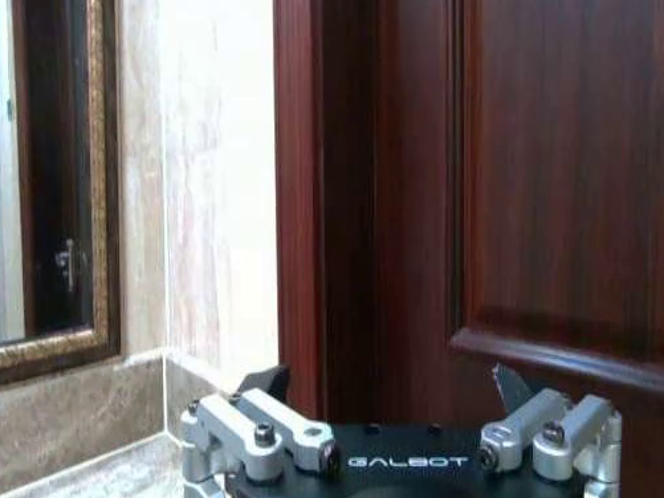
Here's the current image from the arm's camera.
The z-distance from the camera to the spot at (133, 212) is 0.833 m.
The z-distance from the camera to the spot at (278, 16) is 0.563 m.
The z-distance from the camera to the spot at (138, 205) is 0.843 m.
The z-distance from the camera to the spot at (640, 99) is 0.378 m.
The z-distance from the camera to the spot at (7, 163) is 1.643 m.
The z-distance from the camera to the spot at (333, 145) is 0.563 m.
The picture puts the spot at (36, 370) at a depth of 0.724 m.
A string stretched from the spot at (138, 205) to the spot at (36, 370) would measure 0.258 m.
